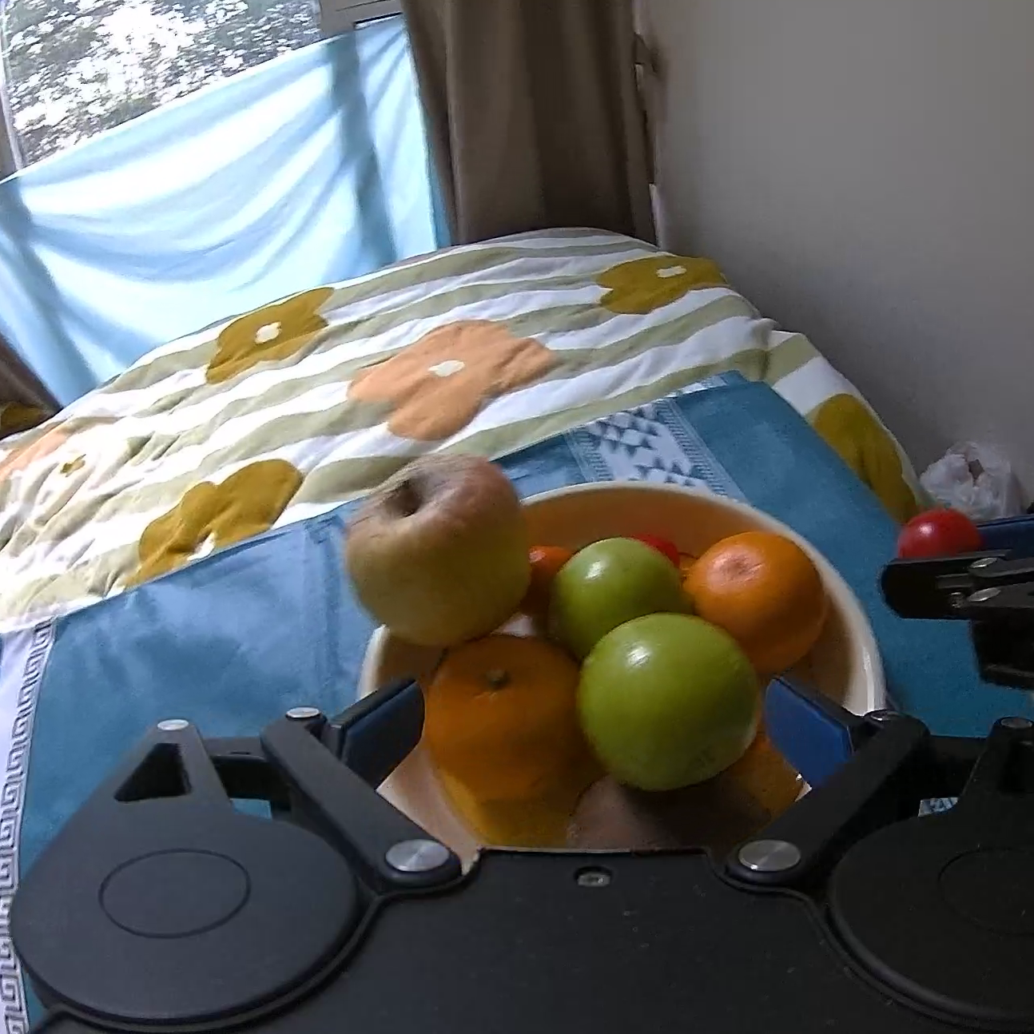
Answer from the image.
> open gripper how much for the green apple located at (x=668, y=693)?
5.3 centimetres
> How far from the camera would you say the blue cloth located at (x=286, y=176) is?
111.2 centimetres
